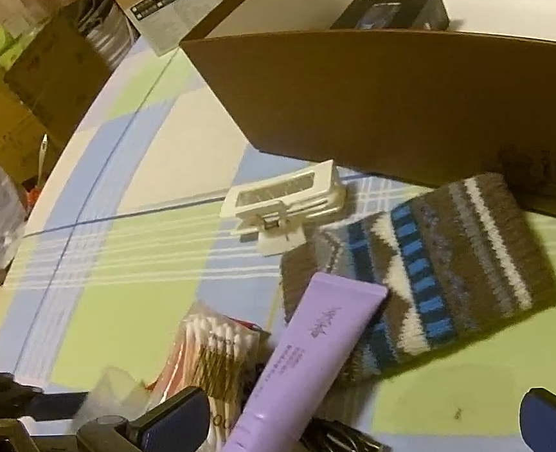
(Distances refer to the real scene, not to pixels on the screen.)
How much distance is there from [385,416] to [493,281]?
0.087 meters

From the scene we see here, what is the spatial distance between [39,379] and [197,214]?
8.20 inches

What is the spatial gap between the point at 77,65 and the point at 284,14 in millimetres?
1173

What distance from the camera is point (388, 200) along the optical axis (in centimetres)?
30.8

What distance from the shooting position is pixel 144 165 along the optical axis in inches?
19.32

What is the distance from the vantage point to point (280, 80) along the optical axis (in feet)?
0.955

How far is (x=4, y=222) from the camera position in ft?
3.729

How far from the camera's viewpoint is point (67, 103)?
1261mm

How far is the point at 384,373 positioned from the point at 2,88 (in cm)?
122.4

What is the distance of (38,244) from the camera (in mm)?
528

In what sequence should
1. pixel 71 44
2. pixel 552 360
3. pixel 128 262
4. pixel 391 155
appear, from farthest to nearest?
pixel 71 44 > pixel 128 262 > pixel 391 155 > pixel 552 360

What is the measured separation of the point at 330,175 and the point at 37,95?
1.139 m

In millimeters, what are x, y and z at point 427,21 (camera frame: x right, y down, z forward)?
(114, -168, 352)

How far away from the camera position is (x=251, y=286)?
12.61 inches

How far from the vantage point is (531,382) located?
19.4 cm

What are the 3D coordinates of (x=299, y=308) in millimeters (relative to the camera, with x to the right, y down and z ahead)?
(11, 43, 248)

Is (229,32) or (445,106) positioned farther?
(229,32)

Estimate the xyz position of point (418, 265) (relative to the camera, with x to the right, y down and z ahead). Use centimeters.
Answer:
(7.2, 2.0, 23.8)

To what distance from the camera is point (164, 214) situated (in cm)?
42.0

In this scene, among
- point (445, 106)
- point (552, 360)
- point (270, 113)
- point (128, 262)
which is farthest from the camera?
point (128, 262)

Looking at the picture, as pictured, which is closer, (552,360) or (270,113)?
(552,360)

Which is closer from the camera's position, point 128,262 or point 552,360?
point 552,360

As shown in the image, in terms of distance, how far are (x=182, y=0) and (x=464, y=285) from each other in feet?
1.795
